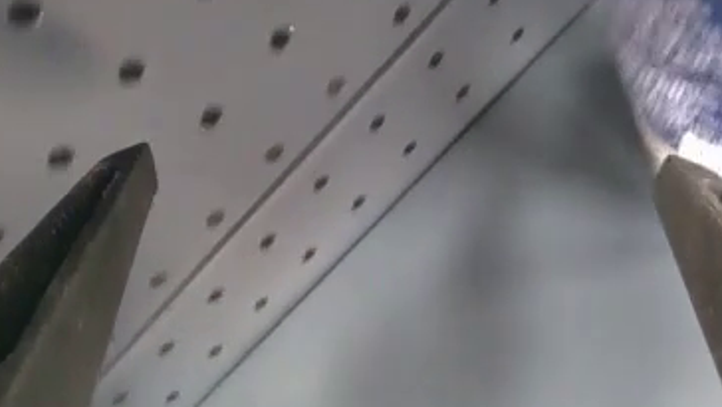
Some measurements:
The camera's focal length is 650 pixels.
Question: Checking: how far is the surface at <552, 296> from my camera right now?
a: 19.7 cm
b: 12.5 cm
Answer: a

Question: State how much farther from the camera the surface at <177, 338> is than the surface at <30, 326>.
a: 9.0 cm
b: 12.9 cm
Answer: b

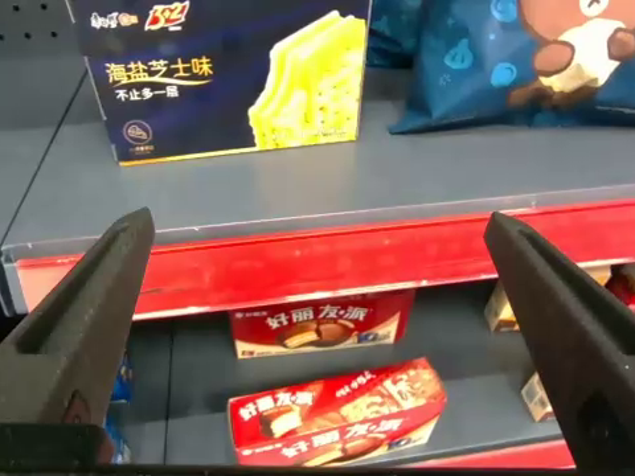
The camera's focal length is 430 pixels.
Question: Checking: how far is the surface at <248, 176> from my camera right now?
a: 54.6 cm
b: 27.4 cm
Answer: b

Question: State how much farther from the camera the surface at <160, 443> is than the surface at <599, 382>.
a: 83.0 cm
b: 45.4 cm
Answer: b

